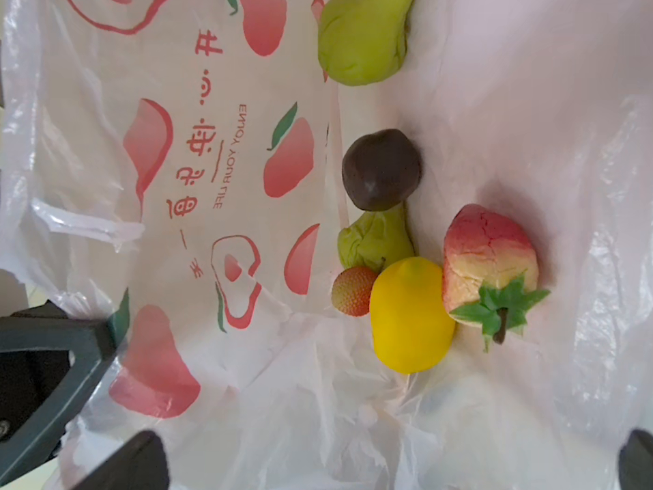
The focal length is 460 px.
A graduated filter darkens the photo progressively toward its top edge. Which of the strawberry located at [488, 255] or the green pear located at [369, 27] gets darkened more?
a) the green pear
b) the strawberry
a)
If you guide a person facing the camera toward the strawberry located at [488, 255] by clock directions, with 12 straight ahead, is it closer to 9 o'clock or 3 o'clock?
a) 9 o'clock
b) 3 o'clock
a)
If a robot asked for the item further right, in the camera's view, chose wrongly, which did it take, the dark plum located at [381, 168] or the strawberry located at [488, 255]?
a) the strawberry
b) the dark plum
b)
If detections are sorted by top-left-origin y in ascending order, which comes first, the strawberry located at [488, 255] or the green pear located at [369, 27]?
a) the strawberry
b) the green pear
b)
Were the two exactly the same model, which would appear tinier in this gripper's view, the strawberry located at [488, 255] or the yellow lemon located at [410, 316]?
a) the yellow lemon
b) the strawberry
a)
